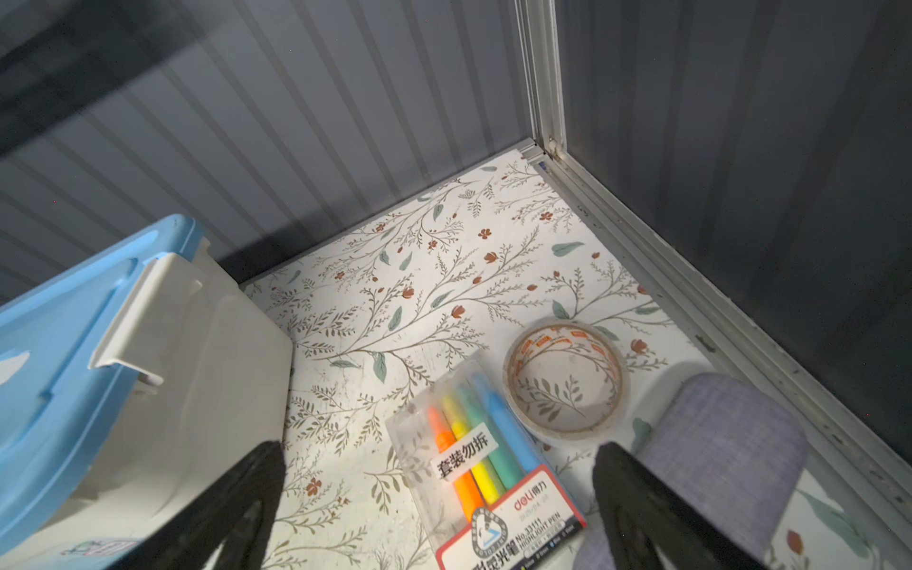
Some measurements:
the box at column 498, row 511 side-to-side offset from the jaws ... Right 1.6 inches.
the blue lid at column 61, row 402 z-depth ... 7.0 inches.
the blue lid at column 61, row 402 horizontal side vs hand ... Left.
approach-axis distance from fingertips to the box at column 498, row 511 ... 2.4 inches.
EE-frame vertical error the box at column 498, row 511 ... Down 5.4 inches.
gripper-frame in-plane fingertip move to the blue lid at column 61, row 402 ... Left 8.2 inches, down 2.0 inches.
